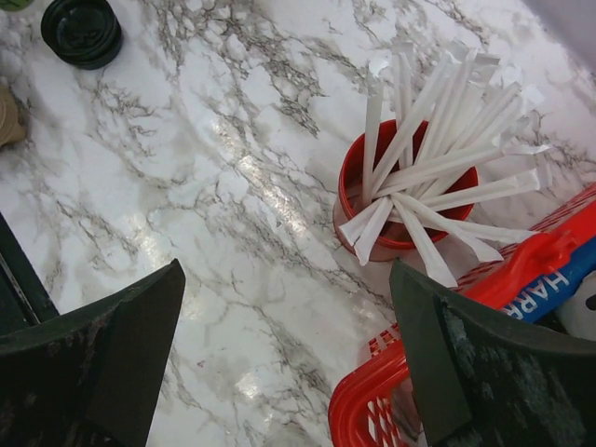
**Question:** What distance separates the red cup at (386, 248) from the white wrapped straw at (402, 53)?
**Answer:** Roughly 6.3 inches.

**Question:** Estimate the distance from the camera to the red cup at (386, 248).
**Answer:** Roughly 13.0 inches.

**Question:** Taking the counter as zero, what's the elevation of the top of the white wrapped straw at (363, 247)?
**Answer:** Roughly 8.0 inches.

